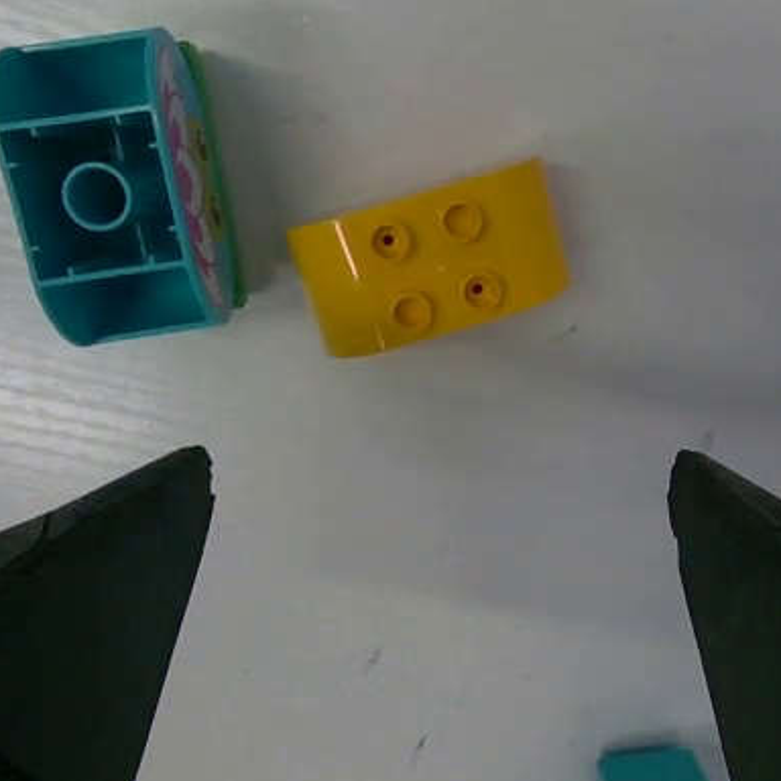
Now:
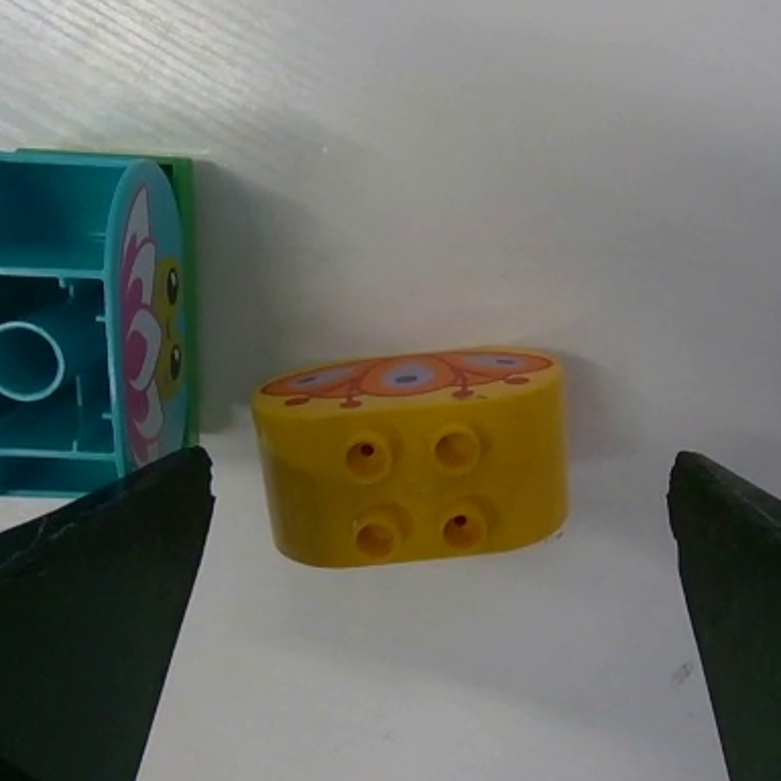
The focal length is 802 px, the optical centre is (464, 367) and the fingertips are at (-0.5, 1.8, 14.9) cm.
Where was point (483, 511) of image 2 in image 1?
[495, 276]
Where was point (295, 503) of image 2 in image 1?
[337, 297]
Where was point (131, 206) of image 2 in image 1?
[159, 58]
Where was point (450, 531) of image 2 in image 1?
[471, 298]
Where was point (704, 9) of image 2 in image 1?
out of view
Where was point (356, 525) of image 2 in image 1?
[391, 301]
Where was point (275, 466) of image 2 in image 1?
[315, 273]
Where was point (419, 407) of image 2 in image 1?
[425, 193]
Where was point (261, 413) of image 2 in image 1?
[295, 236]
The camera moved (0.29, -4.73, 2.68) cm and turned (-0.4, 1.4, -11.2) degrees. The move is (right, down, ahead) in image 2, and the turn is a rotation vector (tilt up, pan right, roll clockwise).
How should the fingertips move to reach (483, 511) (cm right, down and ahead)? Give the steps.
Match in image 1: (495, 276)
Lens distortion: small
Corrected for the turn = (495, 276) rotated by (0.4, -1.4, 11.2) degrees = (493, 276)
Parallax in y = 276 − 511 = -235 px
Pixels from centre = 276 − 367 = -91 px
Depth = (focal length × move down − pixels from centre × move ahead) ÷ parallax = (802 × (-4.73) − (-91) × 2.68) ÷ (-235) = (-3793.46 − (-243.88)) ÷ (-235) = -3549.58 ÷ (-235) = 15.1 cm
Right of the camera = (x − centre x) × depth ÷ focal length = (483 − 464) × 15.1 ÷ 802 = 0.4 cm
Down from the camera = (y − centre y) × depth ÷ focal length = (511 − 367) × 15.1 ÷ 802 = 2.7 cm
From the fingertips = (right, down, depth) − fingertips = (0.4, 2.7, 15.1) − (-0.5, 1.8, 14.9) = (0.9, 0.9, 0.2) cm
Would closing now pinch that exact spot? yes
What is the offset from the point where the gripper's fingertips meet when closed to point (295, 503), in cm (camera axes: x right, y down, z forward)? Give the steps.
Match in image 1: (337, 297)
Lens distortion: small
Corrected for the turn = (337, 297) rotated by (0.4, -1.4, 11.2) degrees = (334, 266)
Parallax in y = 266 − 503 = -237 px
Pixels from centre = 266 − 367 = -101 px
Depth = (focal length × move down − pixels from centre × move ahead) ÷ parallax = (802 × (-4.73) − (-101) × 2.68) ÷ (-237) = (-3793.46 − (-270.68)) ÷ (-237) = -3522.78 ÷ (-237) = 14.9 cm
Right of the camera = (x − centre x) × depth ÷ focal length = (295 − 464) × 14.9 ÷ 802 = -3.1 cm
Down from the camera = (y − centre y) × depth ÷ focal length = (503 − 367) × 14.9 ÷ 802 = 2.5 cm
From the fingertips = (right, down, depth) − fingertips = (-3.1, 2.5, 14.9) − (-0.5, 1.8, 14.9) = (-2.6, 0.7, 0.0) cm
Would closing now pinch that exact spot? maybe
